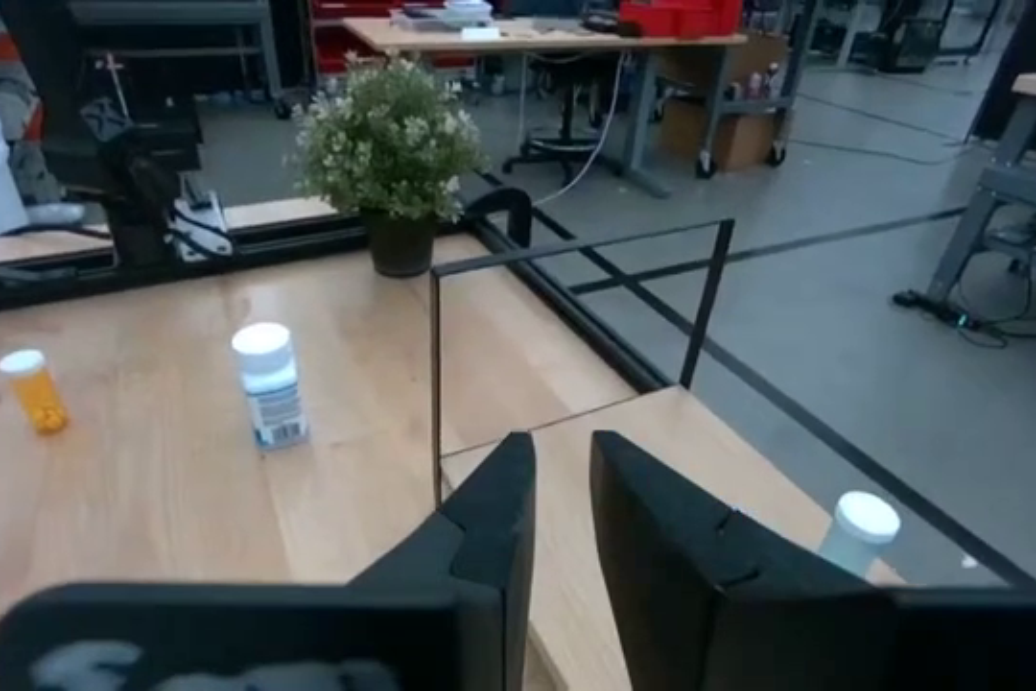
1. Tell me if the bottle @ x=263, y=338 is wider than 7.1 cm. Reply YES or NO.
NO.
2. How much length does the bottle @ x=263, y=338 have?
9.1 cm.
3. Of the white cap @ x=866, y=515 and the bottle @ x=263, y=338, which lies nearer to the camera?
The white cap.
